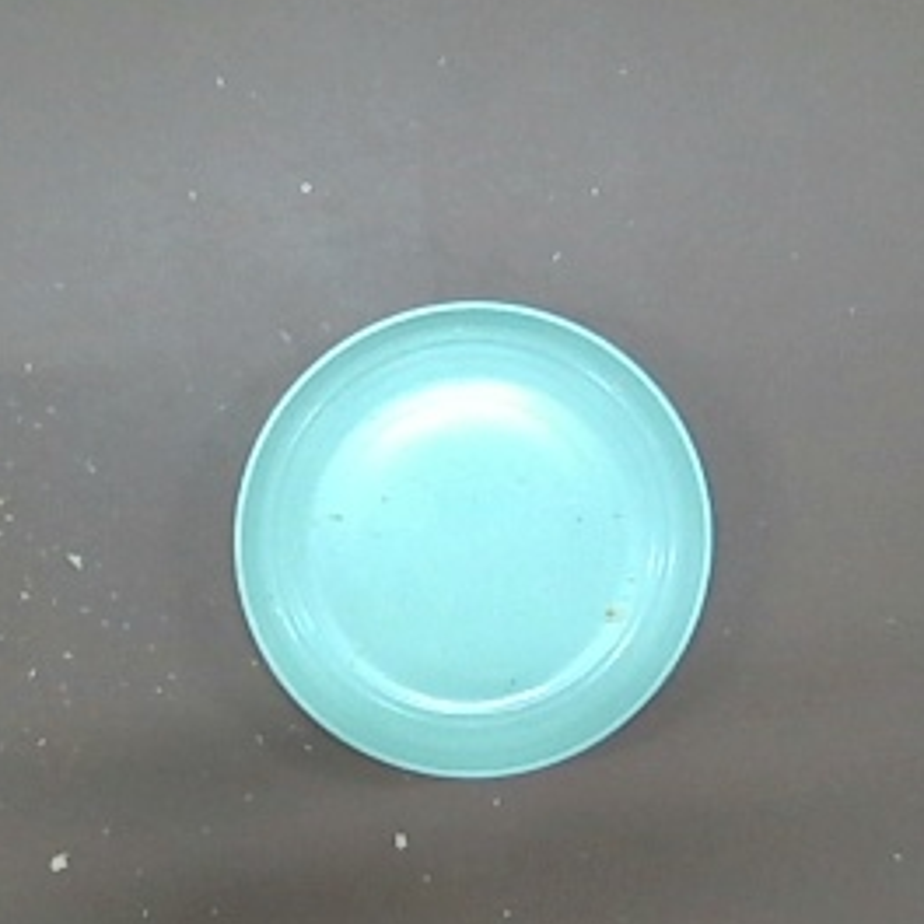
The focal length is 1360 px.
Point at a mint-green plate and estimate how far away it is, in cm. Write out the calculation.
Pixel: (470, 523)
Edges: (472, 302), (472, 775)
Size in pixels = 775 - 302 = 473 px
Real size: about 19.9 cm
Distance = focal length * real size / size in pixels = 1360 * 19.9 / 473 = 57.2 cm
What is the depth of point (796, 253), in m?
0.575
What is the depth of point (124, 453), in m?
0.581
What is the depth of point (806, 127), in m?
0.569
